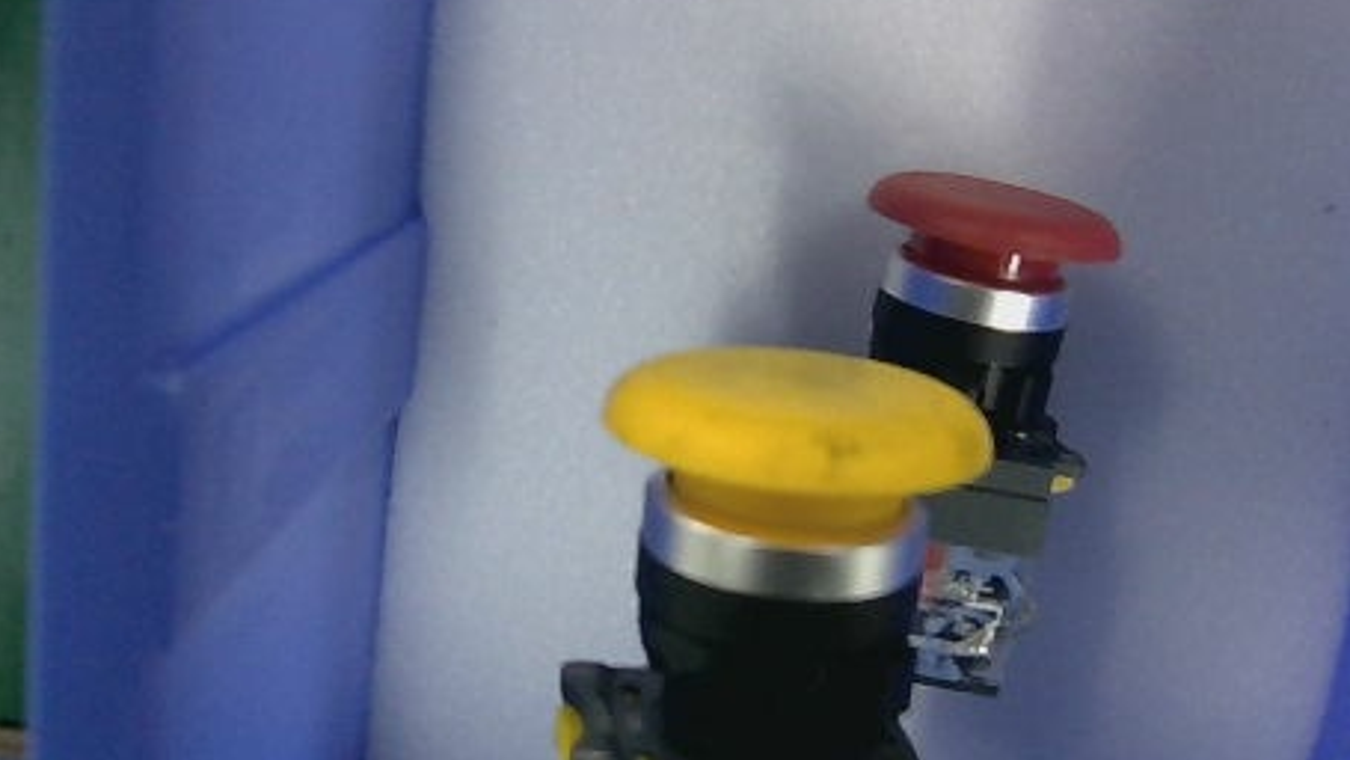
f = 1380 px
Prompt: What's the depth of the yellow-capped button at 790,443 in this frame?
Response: 14.1 centimetres

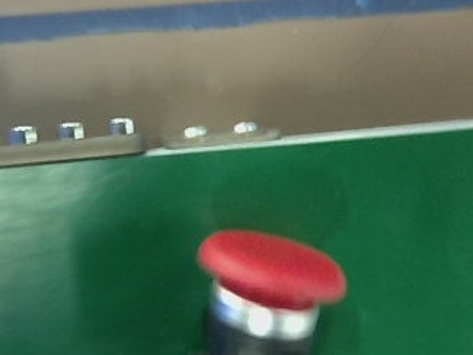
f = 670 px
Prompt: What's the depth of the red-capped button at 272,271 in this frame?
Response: 19.9 centimetres

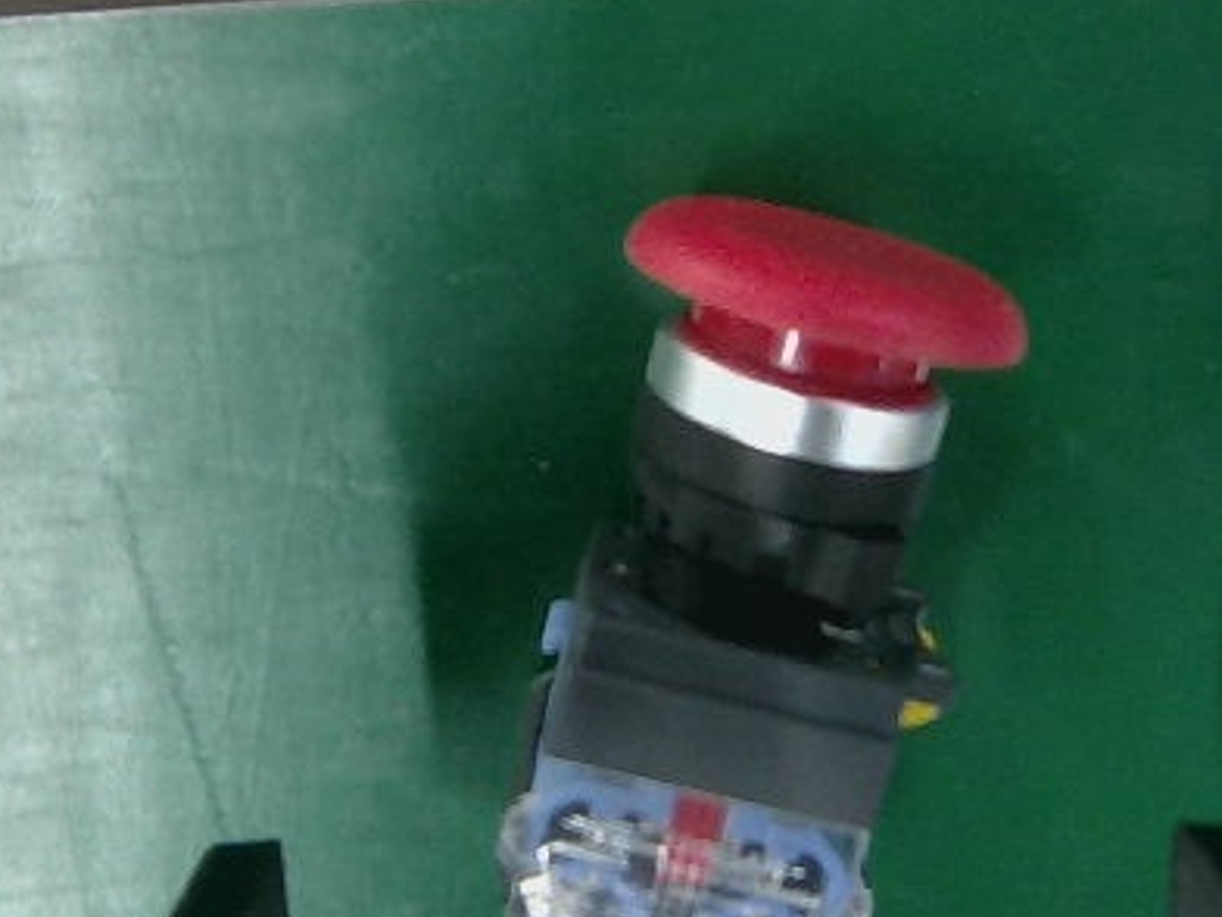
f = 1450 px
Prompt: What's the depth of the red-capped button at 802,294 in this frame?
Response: 14.5 centimetres

